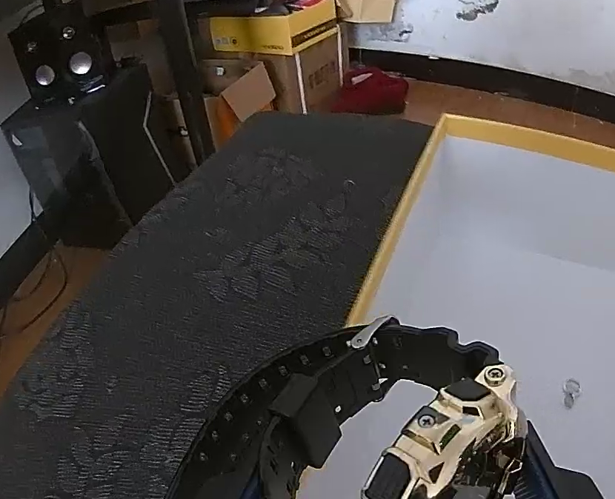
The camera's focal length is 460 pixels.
Operator: Camera distance of the point at (250, 27)? Measure in inches.
Robot: 45
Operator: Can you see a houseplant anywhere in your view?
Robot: No, there isn't one.
Operator: Compare the depth of the shallow white box seen at (607, 297) and the point at (208, 163). Which is farther?
Robot: point at (208, 163)
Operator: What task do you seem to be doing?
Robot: I seem to be moving a watch into or out of a box.
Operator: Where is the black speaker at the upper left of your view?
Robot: It is on top of a black computer-tower-like case.
Operator: What depth does the camera see the gold-cased watch seen at (436, 489) at? Measure in inches.
Robot: 3
Operator: Find the distance between the dark patterned tabletop seen at (184, 312) and the camera. Measure in inches.
Robot: 13
